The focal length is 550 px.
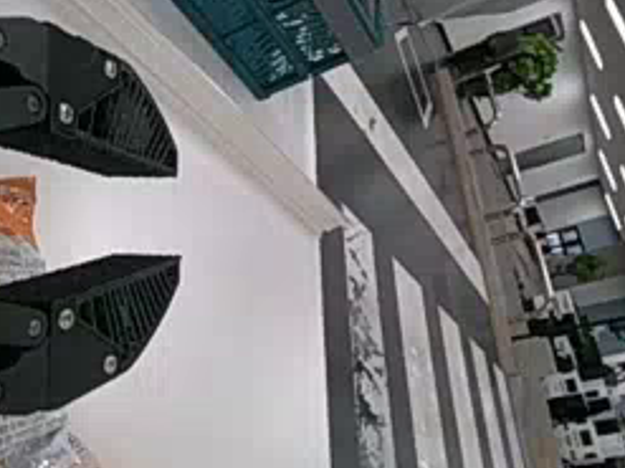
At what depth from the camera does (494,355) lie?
230.77 inches

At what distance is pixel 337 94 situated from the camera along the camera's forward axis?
3.508 metres

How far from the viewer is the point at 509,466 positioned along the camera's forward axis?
496.3 centimetres

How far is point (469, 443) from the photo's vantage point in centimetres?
394.1

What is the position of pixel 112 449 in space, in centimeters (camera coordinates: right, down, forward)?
(-11.9, 12.9, 34.5)

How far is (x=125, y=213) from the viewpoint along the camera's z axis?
1.341 ft

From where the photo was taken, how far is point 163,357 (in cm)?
40.2

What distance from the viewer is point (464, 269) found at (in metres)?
5.652

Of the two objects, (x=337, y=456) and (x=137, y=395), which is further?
(x=337, y=456)

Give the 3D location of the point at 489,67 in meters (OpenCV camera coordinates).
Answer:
(2.910, -2.743, 8.709)

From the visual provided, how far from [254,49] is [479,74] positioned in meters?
9.035

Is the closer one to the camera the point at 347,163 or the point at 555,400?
the point at 347,163

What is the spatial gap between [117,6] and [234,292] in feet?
0.825

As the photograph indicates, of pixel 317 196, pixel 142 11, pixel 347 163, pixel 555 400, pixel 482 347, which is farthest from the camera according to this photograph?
pixel 555 400

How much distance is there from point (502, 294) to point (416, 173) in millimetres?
2571

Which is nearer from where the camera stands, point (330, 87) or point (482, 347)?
point (330, 87)

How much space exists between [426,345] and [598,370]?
22.845 feet

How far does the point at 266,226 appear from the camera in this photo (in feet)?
1.942

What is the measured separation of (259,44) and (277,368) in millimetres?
339

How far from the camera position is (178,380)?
1.343 ft

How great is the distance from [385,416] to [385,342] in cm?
41.9

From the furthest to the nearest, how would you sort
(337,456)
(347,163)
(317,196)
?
(347,163) → (337,456) → (317,196)

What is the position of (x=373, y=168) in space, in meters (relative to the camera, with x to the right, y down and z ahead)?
(0.423, -0.454, 3.747)
